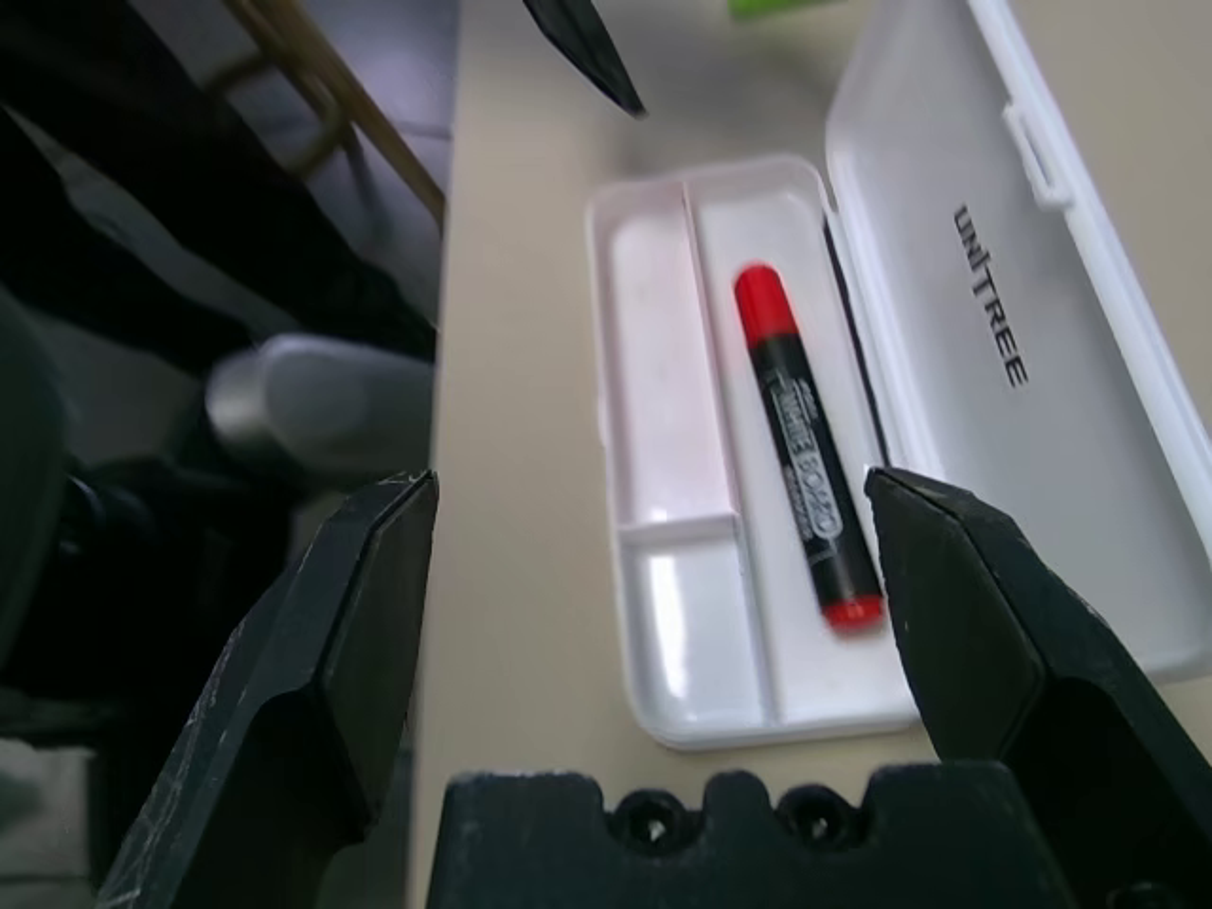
### Along the viewing direction, how far away is the marker @ (847, 591)?
Options: 20.5 centimeters | 31.8 centimeters
20.5 centimeters

### Estimate the marker @ (847, 591)'s real width, not how big it looks in the image.
Options: 1.6 centimeters | 3.2 centimeters
1.6 centimeters

